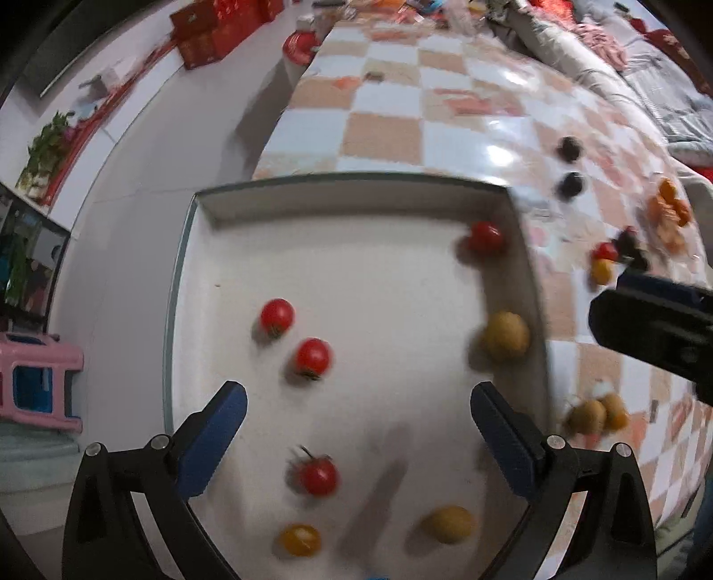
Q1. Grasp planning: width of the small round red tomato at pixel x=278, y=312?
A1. approx. 2.0 cm

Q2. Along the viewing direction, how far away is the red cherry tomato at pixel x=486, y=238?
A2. approx. 15.8 cm

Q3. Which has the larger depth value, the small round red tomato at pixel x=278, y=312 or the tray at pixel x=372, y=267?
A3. the tray

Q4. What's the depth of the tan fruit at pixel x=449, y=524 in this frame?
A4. approx. 10.9 cm

